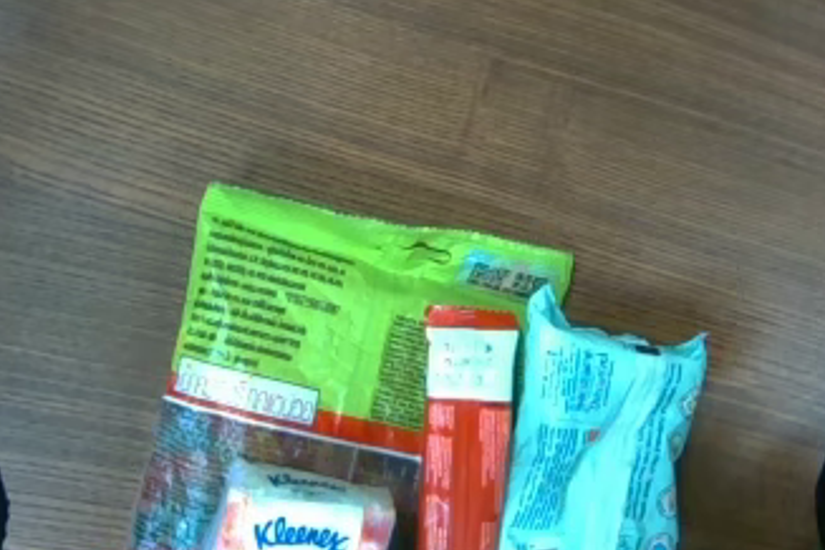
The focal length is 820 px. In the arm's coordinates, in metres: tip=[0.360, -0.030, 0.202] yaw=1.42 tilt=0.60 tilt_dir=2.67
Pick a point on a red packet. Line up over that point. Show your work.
Red packet: at (473, 336)
Where the gripper would land: (292, 349)
Offset right in the picture ≈ 0.063 m
Offset up in the picture ≈ 0.005 m
Picture right, in the arm's axes = (cos(yaw), sin(yaw)) = (cos(1.42), sin(1.42)) = (0.150, 0.989)
Picture up, in the arm's axes = (-sin(yaw), cos(yaw)) = (-0.989, 0.150)
Move = offset right · picture right + offset up · picture up = 0.063 · (0.150, 0.989) + 0.005 · (-0.989, 0.150) = (0.005, 0.063) m
Target = tip + move = (0.360, -0.030) + (0.005, 0.063) = (0.365, 0.033) m
Length of the move = √(0.005² + 0.063²) = 0.063 m
Lined up before moving (within 0.02 m)? 0.063 ≥ 0.02, so no
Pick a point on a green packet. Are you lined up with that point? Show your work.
Green packet: at (316, 281)
Where the gripper would land: (292, 349)
Offset right in the picture ≈ 0.009 m
Offset up in the picture ≈ 0.024 m
Picture right, in the arm's axes = (cos(yaw), sin(yaw)) = (cos(1.42), sin(1.42)) = (0.150, 0.989)
Picture up, in the arm's axes = (-sin(yaw), cos(yaw)) = (-0.989, 0.150)
Move = offset right · picture right + offset up · picture up = 0.009 · (0.150, 0.989) + 0.024 · (-0.989, 0.150) = (-0.022, 0.013) m
Target = tip + move = (0.360, -0.030) + (-0.022, 0.013) = (0.338, -0.017) m
Length of the move = √((-0.022)² + 0.013²) = 0.026 m
Lined up (within 0.02 m)? 0.026 ≥ 0.02, so no
